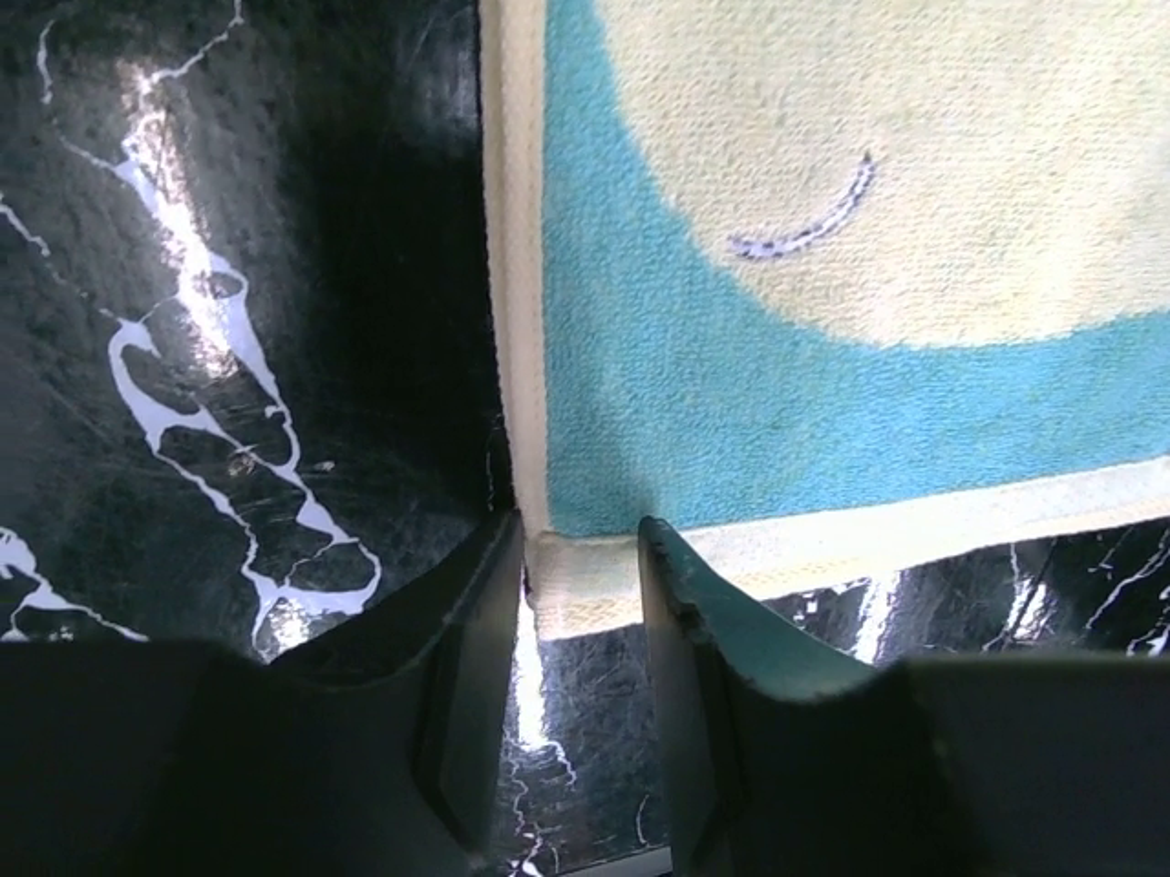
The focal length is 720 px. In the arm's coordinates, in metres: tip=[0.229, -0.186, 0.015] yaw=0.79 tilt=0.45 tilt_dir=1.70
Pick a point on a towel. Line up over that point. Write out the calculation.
Towel: pixel (830, 256)
Going straight down, the gripper lands at: (576, 533)
Error right in the picture ≈ 0.048 m
Error up in the picture ≈ 0.056 m
Picture right, in the arm's axes = (cos(yaw), sin(yaw)) = (cos(0.79), sin(0.79)) = (0.704, 0.710)
Picture up, in the arm's axes = (-sin(yaw), cos(yaw)) = (-0.710, 0.704)
Move = error right * picture right + error up * picture up = 0.048 * (0.704, 0.710) + 0.056 * (-0.710, 0.704) = (-0.006, 0.074) m
New position = tip + move = (0.229, -0.186) + (-0.006, 0.074) = (0.223, -0.112) m
Distance to move = sqrt((-0.006)^2 + 0.074^2) = 0.074 m
Lined up already (within 0.02 m)? 0.074 >= 0.02, so no
